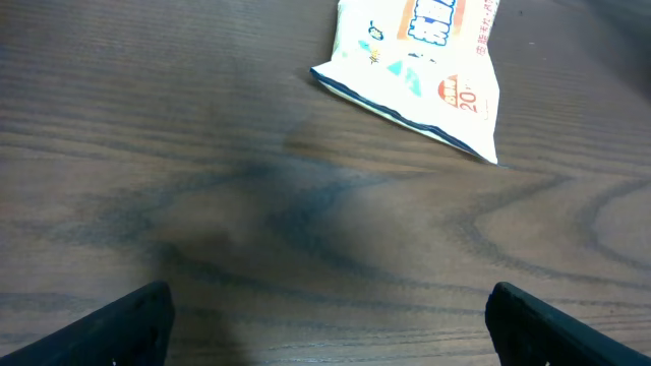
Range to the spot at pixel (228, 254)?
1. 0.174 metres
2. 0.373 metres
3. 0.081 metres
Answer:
1. 0.174 metres
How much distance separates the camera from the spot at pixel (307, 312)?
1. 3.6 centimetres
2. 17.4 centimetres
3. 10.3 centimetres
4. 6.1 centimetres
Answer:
2. 17.4 centimetres
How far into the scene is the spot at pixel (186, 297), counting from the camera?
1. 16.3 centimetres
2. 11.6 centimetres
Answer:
1. 16.3 centimetres
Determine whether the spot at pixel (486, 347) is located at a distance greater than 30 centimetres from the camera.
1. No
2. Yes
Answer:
1. No
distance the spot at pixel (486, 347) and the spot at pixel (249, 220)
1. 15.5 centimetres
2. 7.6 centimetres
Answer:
1. 15.5 centimetres
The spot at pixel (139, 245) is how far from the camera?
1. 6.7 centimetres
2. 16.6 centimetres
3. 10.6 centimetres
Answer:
2. 16.6 centimetres
